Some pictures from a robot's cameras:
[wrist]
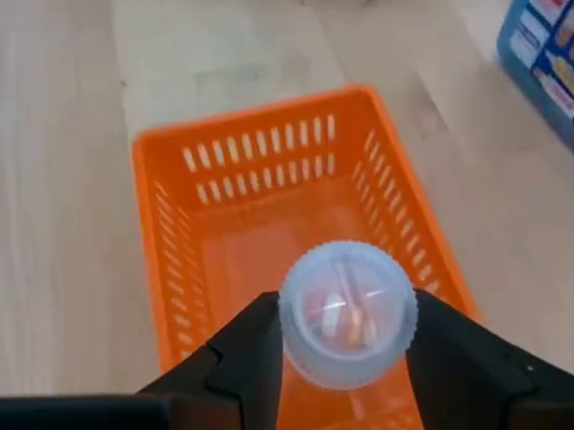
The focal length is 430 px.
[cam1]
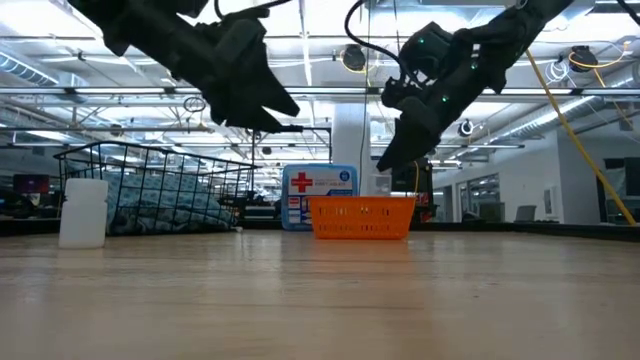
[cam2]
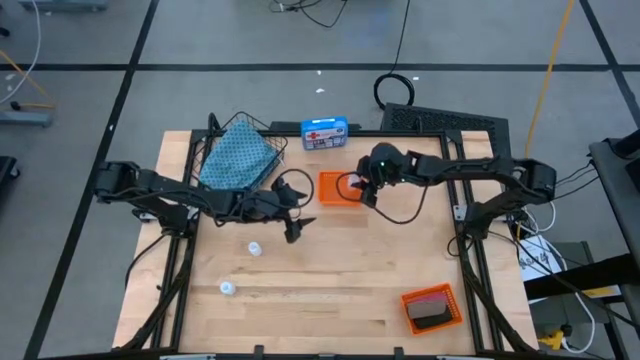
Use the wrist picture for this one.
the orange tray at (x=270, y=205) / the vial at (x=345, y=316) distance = 5.9 inches.
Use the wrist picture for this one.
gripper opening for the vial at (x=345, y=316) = 1.2 inches.
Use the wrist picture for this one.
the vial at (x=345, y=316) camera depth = 3.5 inches.
